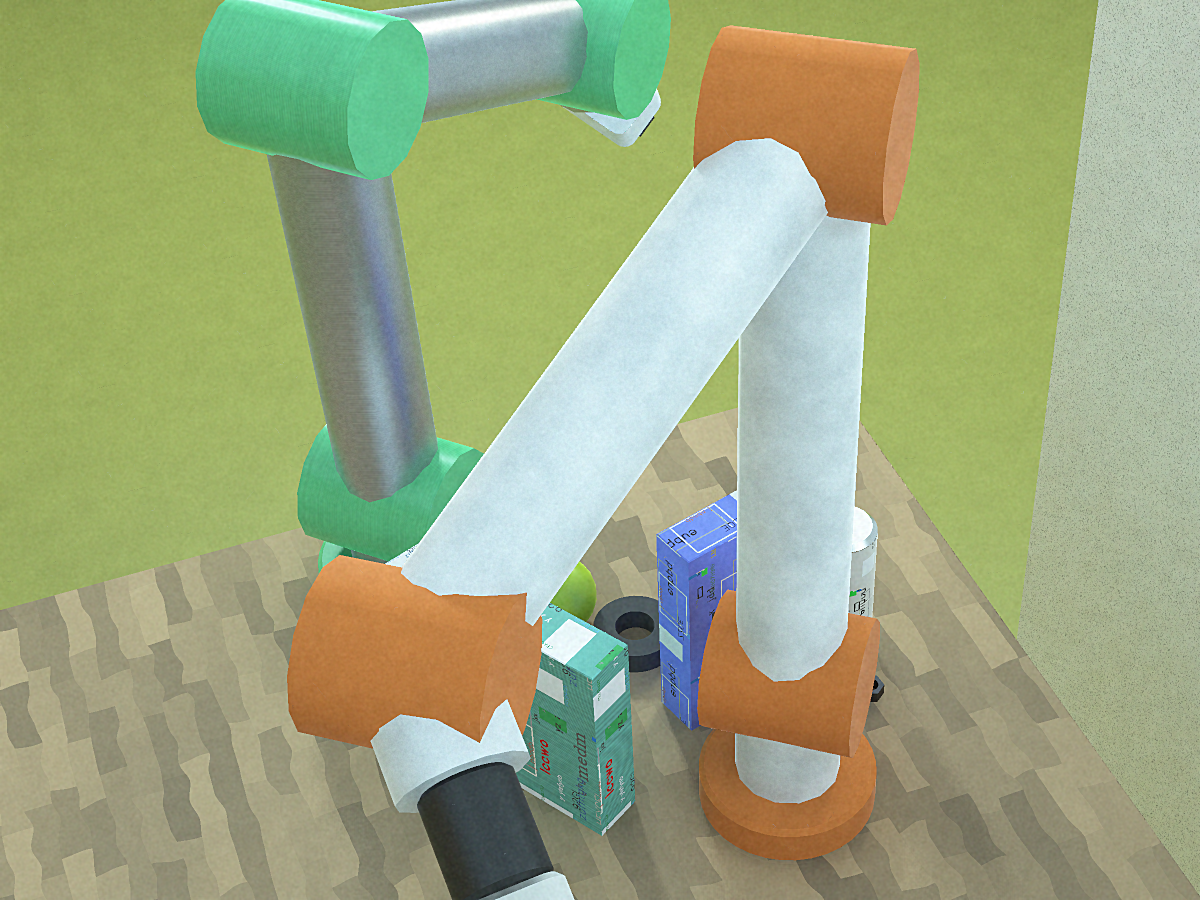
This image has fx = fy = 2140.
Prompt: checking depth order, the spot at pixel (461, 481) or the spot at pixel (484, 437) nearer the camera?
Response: the spot at pixel (461, 481)

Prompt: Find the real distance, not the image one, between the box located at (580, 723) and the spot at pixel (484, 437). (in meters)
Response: About 1.69 metres apart.

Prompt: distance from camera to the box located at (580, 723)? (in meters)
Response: I'd estimate 1.52 metres.

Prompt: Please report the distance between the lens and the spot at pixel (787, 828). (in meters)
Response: It's 1.55 metres away.

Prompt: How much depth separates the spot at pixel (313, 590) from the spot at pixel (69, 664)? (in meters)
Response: Around 0.60 metres, I think.

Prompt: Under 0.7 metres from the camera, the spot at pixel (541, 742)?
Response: no

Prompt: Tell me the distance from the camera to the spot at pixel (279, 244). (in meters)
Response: The depth is 3.58 metres.

